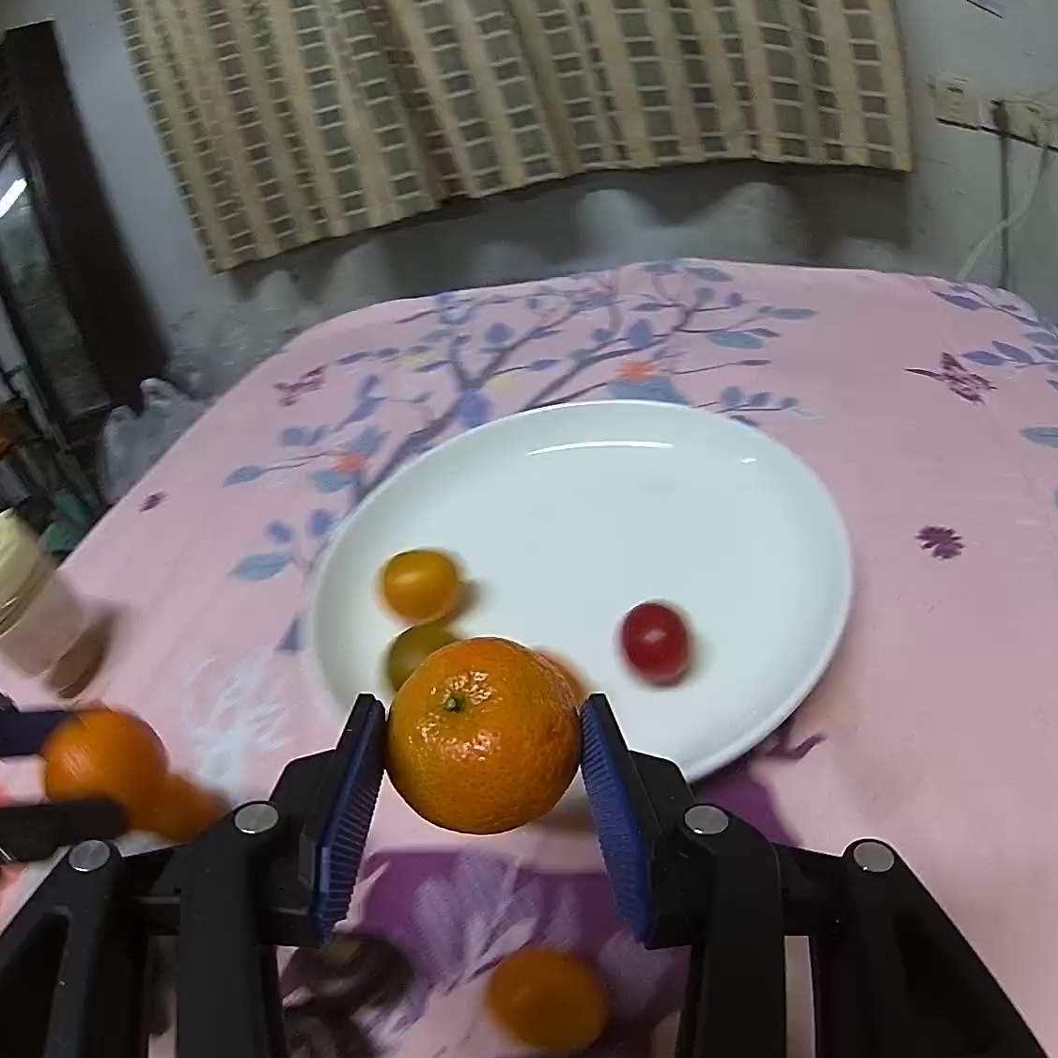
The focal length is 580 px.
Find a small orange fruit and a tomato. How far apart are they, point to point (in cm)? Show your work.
Small orange fruit: pixel (482, 727), depth ~ 10.8 cm
Tomato: pixel (655, 634), depth ~ 21.3 cm
Gap in the image plane ~ 6.6 cm
Depth gap = 21.3 - 10.8 = 10.5 cm
Total distance = sqrt(gap in the image plane**2 + depth gap**2) = sqrt(6.6**2 + 10.5**2) = 12.4 cm
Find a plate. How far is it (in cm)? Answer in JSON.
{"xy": [576, 515], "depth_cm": 31.3}
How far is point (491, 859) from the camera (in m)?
0.20
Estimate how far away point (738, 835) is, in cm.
7.3
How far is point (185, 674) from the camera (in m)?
0.31
